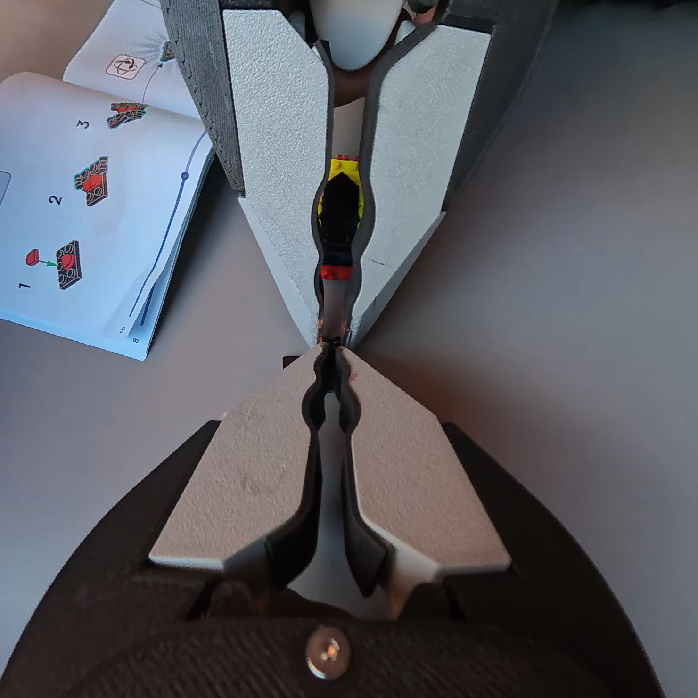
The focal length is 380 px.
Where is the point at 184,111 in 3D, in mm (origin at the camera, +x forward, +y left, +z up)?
(204, 84, 118)

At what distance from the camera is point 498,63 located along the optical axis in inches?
4.13

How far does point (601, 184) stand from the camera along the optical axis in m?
0.215

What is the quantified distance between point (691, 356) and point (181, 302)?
0.756 ft

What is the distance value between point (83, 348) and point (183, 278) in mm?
51

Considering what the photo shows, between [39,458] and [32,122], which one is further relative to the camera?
[32,122]

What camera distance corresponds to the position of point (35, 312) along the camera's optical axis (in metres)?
0.156

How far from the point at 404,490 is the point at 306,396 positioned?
0.130 feet

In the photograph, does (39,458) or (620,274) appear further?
(620,274)

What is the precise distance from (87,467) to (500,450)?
16.3cm

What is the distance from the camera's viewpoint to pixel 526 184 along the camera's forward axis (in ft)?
0.691

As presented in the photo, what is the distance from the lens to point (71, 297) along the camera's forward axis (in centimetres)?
15.7

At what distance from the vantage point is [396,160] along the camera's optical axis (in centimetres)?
11.5

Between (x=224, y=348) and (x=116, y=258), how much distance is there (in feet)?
0.191

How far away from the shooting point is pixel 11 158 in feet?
0.555

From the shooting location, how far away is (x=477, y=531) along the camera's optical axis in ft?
0.221

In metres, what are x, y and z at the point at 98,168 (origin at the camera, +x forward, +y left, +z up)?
(0.167, 0.108, 0.075)

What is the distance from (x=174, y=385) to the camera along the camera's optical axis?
153 mm

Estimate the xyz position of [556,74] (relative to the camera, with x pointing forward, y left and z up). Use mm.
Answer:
(245, -119, 156)
